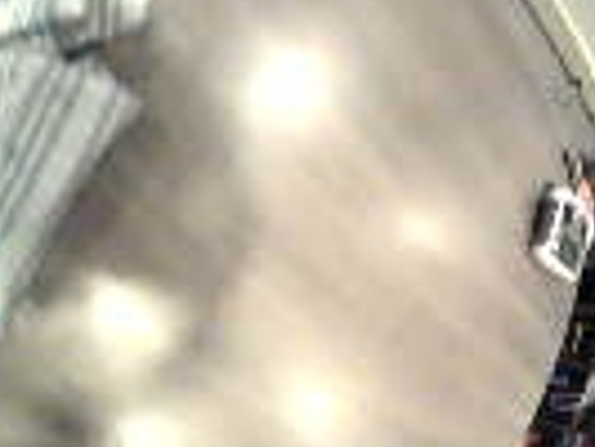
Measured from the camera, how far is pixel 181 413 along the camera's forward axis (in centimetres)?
32.4

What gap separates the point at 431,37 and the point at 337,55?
19.4 centimetres

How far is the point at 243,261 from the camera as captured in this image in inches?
13.72

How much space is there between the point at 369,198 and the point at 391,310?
14.6 centimetres

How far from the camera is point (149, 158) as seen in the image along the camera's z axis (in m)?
0.310

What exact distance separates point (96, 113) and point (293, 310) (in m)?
0.265

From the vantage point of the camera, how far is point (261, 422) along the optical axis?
0.356 m

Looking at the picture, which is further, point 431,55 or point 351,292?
point 431,55

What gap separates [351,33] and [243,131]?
20.3 cm

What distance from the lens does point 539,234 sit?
1.743 feet

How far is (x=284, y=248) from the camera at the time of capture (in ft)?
1.194

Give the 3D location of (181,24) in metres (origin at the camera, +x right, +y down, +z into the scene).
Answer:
(-0.132, -0.201, 0.312)

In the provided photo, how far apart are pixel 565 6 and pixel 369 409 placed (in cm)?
182.6

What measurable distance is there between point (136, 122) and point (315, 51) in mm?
220

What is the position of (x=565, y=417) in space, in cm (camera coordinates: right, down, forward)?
(146.1, 125.1, 146.7)

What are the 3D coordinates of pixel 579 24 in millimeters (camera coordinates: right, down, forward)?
(1355, -925, 1063)

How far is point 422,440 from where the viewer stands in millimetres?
446

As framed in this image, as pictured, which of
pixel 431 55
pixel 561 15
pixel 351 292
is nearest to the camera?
pixel 351 292

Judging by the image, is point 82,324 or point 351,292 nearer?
point 82,324

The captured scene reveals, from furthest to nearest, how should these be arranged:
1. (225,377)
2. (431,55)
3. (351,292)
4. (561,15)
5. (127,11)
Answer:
(561,15) > (431,55) > (351,292) > (225,377) > (127,11)

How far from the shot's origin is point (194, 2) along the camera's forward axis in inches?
12.40

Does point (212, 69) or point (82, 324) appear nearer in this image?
point (82, 324)

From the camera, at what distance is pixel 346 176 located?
39.1cm
